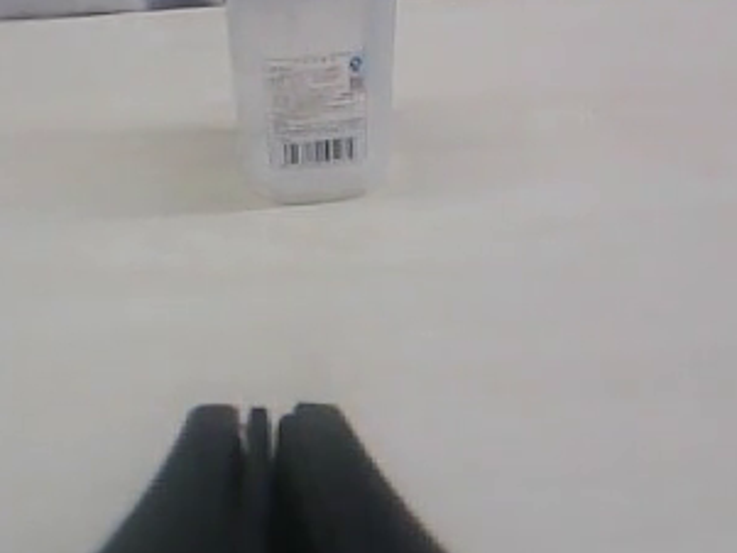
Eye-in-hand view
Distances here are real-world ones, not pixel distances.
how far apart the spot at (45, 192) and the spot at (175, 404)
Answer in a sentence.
The estimated distance from the spot at (175, 404) to the spot at (45, 192) is 0.153 metres.
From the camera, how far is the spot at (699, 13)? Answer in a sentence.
The range from the camera to the spot at (699, 13) is 0.643 metres.
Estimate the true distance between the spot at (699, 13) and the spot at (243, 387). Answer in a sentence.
Going straight from the spot at (699, 13) to the spot at (243, 387) covers 0.365 metres.
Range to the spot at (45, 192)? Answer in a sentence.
The spot at (45, 192) appears at a camera distance of 0.508 metres.
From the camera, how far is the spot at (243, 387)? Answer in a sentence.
Seen from the camera, the spot at (243, 387) lies at a depth of 0.406 metres.
